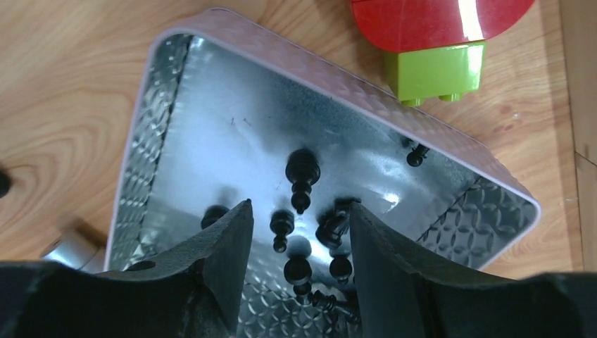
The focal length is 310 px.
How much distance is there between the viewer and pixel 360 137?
16.2 cm

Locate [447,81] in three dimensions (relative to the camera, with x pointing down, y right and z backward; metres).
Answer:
(-0.035, 0.056, -0.118)

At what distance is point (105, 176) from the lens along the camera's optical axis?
0.609 ft

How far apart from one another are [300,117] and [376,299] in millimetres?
97

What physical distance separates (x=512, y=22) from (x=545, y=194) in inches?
5.09

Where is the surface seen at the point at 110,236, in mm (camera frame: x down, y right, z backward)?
(31, -92, -144)

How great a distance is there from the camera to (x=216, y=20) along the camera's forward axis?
11.0 centimetres

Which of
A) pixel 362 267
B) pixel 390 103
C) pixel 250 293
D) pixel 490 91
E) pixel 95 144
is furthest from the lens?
pixel 250 293

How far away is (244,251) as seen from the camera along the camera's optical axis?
0.12 metres

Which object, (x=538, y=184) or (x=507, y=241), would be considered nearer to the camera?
(x=507, y=241)

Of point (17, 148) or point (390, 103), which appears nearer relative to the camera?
point (390, 103)

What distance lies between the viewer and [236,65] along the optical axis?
0.14 metres

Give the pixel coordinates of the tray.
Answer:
(338, 77)

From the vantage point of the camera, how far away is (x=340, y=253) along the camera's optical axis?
0.21 metres

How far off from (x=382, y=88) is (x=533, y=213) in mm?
88

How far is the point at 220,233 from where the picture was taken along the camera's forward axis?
9.9 cm

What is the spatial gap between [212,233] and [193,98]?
0.268ft

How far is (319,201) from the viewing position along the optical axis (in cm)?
18.9
